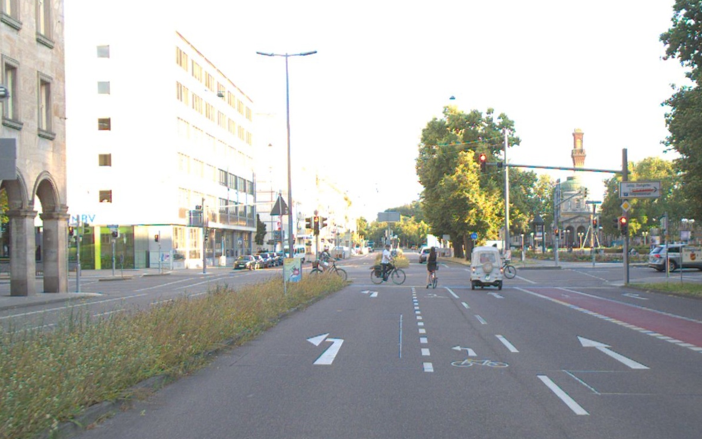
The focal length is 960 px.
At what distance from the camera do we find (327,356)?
1398 cm

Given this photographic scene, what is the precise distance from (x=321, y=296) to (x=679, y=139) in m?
18.6

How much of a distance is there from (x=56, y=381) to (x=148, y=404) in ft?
4.51

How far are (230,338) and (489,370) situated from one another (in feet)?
16.0

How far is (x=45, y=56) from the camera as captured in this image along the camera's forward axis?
42.6 metres

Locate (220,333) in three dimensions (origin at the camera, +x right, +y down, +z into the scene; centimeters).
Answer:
(-200, 167, 1474)

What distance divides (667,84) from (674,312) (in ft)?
67.1

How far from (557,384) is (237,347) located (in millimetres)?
5834

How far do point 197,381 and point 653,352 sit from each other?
23.9 feet

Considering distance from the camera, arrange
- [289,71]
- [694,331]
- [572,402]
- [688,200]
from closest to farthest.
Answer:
[572,402] → [694,331] → [688,200] → [289,71]

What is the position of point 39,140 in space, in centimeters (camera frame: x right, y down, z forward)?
(-1321, -318, 4152)

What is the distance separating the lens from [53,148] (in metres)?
43.2

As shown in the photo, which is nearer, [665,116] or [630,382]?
[630,382]

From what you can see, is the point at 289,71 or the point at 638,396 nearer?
the point at 638,396

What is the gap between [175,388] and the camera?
10904 mm

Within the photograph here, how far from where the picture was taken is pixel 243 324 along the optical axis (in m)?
17.1

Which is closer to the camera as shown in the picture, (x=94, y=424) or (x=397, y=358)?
(x=94, y=424)

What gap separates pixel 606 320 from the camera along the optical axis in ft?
70.5

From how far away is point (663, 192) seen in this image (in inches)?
1802

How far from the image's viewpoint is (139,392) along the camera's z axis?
9580 mm

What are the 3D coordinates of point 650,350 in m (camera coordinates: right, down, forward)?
(4.76, 1.99, 14.98)

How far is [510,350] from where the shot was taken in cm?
1510

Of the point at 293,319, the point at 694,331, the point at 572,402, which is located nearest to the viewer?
the point at 572,402
